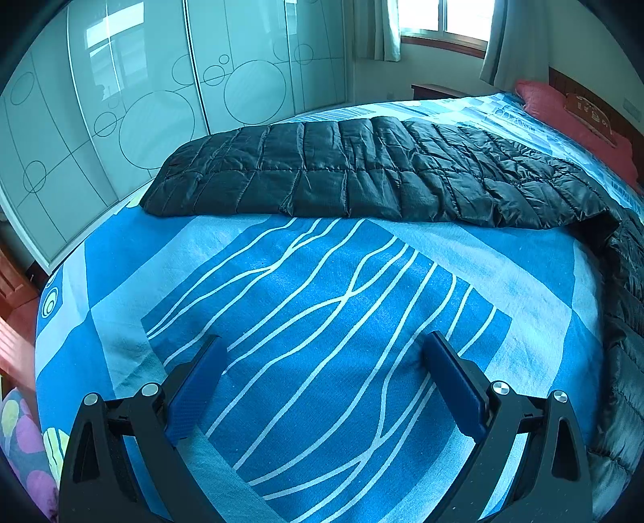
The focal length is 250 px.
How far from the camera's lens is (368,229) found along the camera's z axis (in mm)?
148

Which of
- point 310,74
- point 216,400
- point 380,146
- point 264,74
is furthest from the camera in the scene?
point 310,74

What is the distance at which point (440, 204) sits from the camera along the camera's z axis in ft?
0.480

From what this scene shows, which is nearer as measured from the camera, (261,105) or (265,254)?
(265,254)

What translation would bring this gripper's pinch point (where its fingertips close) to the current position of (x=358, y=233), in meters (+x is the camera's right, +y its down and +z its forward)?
(0.021, -0.055, 0.015)

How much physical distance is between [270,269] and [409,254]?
7.7cm

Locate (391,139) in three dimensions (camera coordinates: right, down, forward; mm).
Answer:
(63, -121, 202)

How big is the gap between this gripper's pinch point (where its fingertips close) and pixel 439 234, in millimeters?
91

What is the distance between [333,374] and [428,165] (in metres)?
0.168

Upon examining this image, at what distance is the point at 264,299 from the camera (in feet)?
0.390

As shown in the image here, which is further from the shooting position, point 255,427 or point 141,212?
point 141,212

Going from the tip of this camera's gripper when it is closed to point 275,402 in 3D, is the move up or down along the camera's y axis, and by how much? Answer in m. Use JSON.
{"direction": "down", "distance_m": 0.019}

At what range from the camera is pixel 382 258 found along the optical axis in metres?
0.132

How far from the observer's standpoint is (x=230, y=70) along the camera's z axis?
1113 millimetres

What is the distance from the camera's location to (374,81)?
1633mm

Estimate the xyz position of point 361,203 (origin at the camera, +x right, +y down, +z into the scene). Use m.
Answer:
(0.024, -0.041, 0.151)

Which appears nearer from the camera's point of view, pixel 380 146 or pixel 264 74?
pixel 380 146

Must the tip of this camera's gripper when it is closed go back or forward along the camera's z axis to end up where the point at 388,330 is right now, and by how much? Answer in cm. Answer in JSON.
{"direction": "back", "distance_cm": 2.4}

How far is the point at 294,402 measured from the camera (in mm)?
88

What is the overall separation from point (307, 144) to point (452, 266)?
163 millimetres

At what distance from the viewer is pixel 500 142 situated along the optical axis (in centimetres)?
22.1

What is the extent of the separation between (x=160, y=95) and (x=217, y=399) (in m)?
1.611

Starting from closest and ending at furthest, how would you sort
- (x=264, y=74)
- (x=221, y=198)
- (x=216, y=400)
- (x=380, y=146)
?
(x=216, y=400)
(x=221, y=198)
(x=380, y=146)
(x=264, y=74)

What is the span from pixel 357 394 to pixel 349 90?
247.5 centimetres

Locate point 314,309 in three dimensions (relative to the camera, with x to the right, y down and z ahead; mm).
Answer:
(-4, 19, 115)

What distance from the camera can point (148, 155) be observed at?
1.093 m

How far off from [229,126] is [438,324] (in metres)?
1.764
